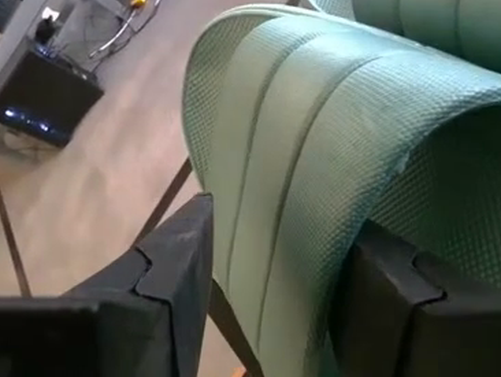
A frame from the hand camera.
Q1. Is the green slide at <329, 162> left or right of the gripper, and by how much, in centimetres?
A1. Around 1.2 cm to the right.

